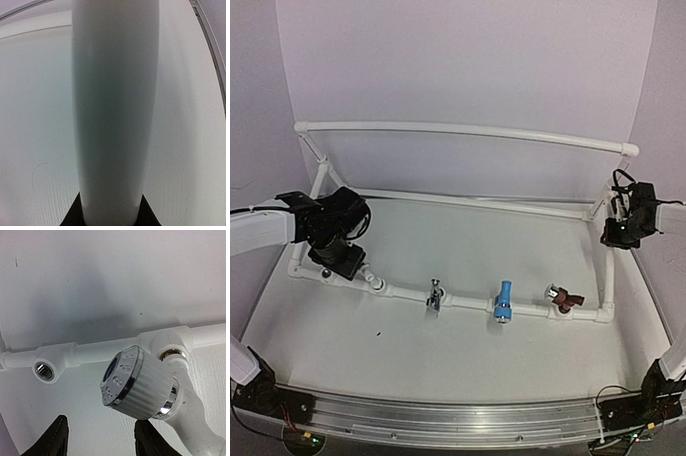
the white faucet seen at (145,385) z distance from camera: 3 inches.
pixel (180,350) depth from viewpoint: 6 inches.
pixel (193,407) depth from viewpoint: 3 inches.
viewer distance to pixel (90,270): 9 inches.
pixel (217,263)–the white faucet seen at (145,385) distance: 9 inches.
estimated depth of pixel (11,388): 10 inches.
